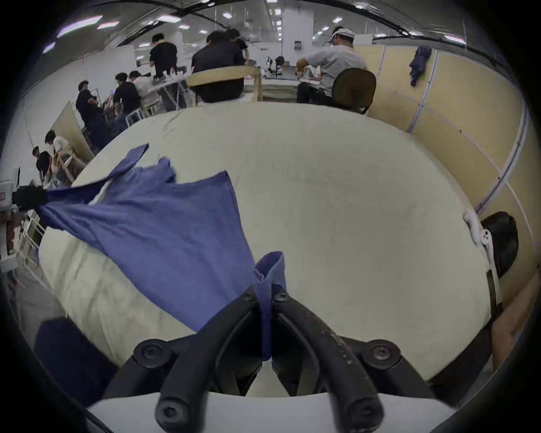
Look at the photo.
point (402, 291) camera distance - 181 mm
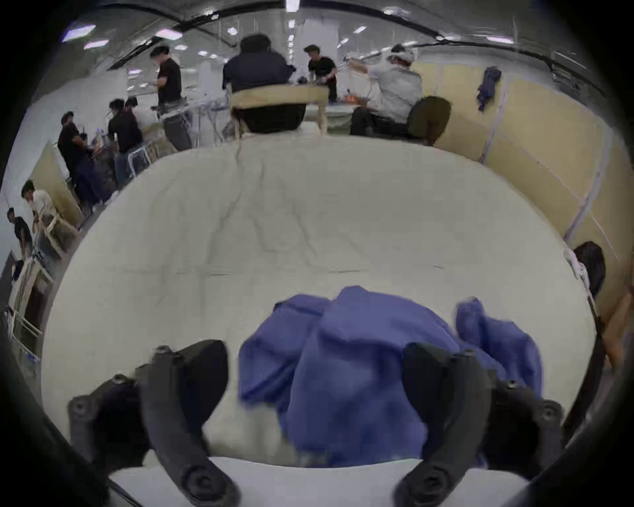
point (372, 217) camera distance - 304 mm
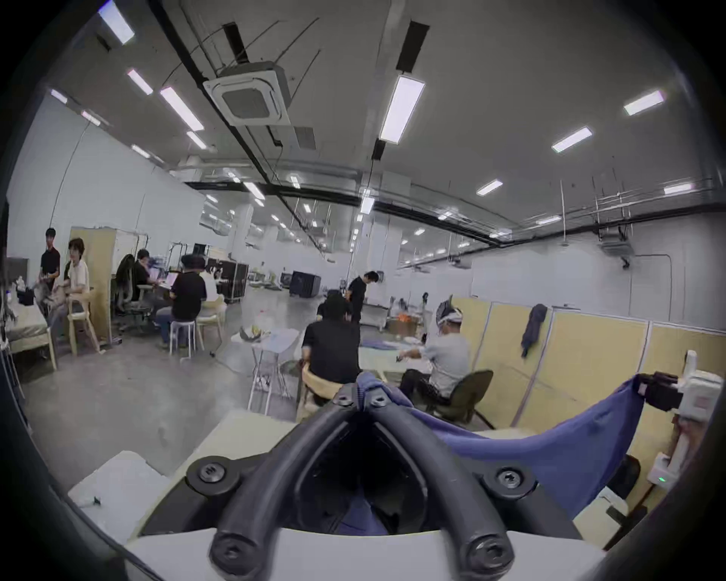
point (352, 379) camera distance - 1239 mm
